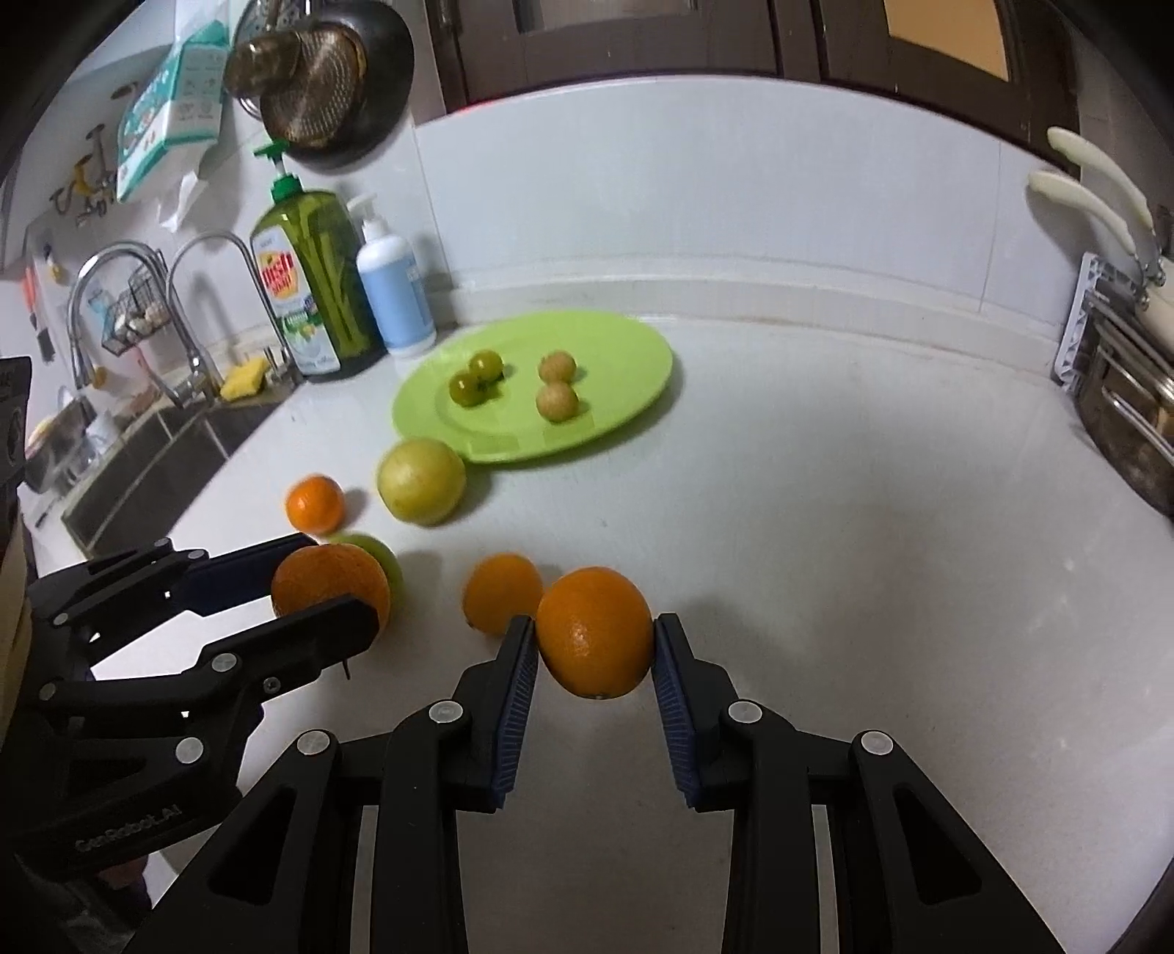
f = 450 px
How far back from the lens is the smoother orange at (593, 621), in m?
~0.106 metres
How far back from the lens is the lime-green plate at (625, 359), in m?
~0.347 metres
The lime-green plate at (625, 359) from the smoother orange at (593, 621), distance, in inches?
~11.1 inches
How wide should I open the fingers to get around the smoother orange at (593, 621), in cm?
~2.9 centimetres
